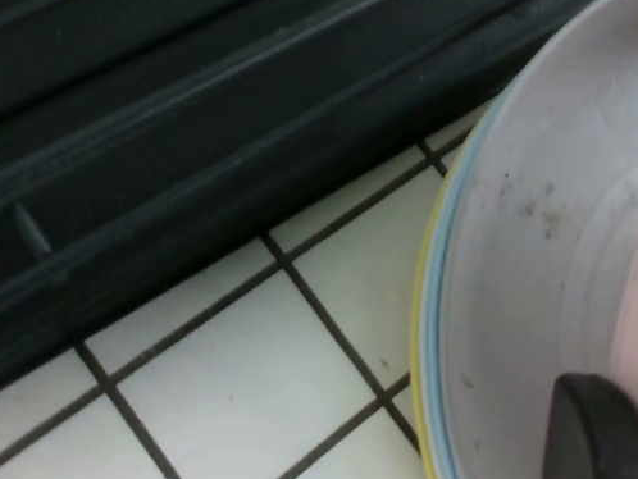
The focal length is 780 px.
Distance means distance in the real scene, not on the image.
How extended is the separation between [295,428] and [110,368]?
0.142 ft

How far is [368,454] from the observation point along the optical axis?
0.18m

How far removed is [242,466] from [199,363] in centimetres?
2.5

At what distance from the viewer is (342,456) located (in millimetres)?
176

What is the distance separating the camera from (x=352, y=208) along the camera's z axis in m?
0.19

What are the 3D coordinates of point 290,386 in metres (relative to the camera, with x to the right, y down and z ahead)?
(-0.007, 0.034, 0.180)

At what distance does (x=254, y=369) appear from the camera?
0.587ft

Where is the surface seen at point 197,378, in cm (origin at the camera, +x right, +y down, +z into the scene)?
(-2.7, 3.1, 17.6)

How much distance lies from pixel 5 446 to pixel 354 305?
82 millimetres

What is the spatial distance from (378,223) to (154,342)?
61 millimetres

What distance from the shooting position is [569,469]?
10.3cm

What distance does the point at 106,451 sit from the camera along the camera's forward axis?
16.9 centimetres

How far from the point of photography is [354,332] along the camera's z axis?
185 millimetres

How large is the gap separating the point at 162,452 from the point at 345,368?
45mm

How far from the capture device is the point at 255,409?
177 millimetres

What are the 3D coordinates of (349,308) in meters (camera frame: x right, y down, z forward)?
(0.007, 0.016, 0.187)

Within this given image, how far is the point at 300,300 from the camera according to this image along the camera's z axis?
0.18m
